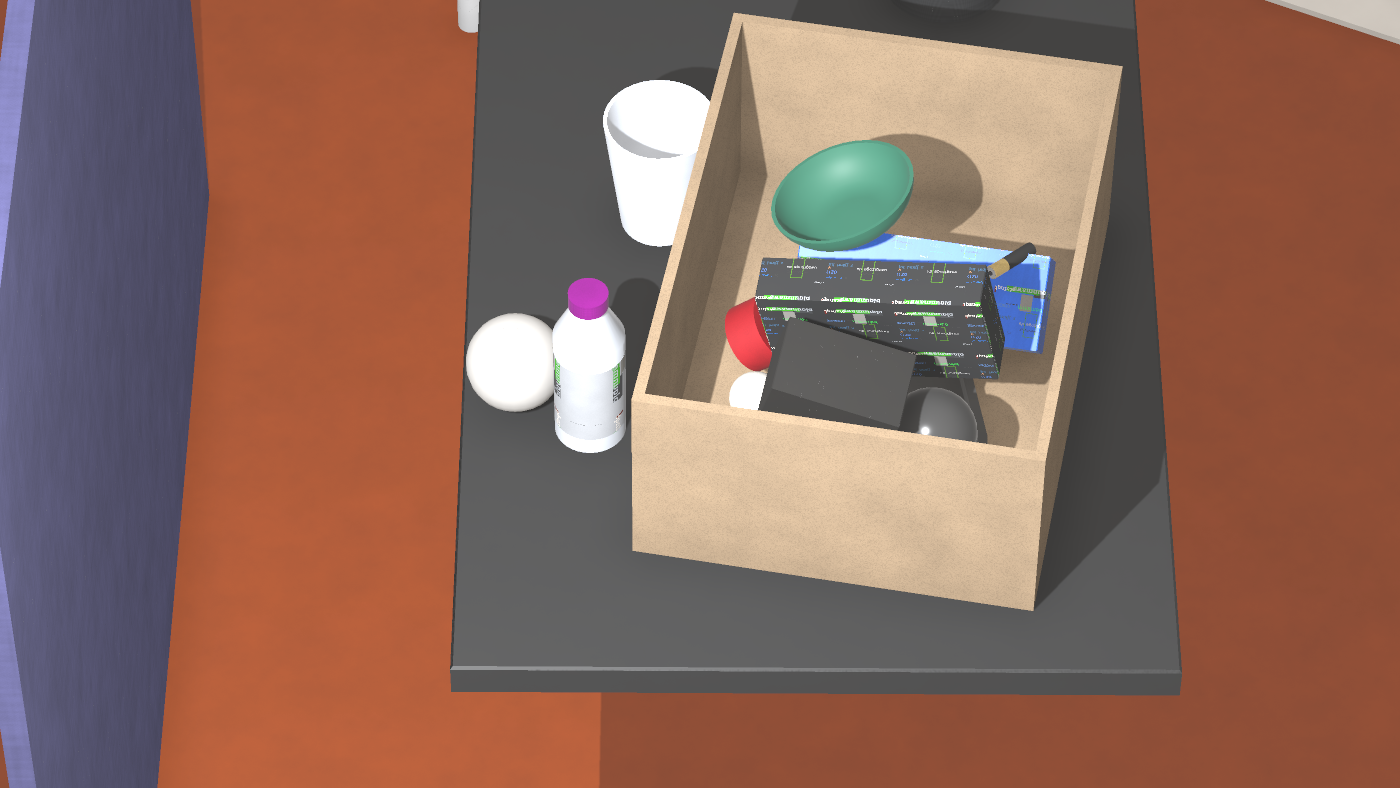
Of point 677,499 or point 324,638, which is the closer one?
point 677,499

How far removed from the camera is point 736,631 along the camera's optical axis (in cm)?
391.1

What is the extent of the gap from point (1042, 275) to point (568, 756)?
1055 millimetres

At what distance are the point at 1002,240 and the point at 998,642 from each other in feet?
1.301

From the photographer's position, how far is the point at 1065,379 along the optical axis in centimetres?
389.9

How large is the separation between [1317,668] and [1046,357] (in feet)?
3.226

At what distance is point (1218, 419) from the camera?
5.173 metres

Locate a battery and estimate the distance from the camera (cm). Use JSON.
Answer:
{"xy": [1011, 260], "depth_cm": 400.4}

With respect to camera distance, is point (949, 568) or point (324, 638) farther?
point (324, 638)

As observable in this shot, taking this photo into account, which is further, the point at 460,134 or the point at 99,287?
the point at 460,134

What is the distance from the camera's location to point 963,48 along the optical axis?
4.066 meters

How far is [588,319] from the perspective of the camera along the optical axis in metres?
3.927

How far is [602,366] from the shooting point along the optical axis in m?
3.952

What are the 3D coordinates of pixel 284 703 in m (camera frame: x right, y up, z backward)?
(-0.384, -0.286, -4.942)

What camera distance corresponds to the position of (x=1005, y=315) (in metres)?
4.015

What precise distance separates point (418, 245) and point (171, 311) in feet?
1.321

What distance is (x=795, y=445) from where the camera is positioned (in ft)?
12.584

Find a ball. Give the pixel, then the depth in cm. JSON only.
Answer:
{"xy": [512, 362], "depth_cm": 399.5}

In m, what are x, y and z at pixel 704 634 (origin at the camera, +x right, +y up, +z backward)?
(0.003, -0.176, -3.909)
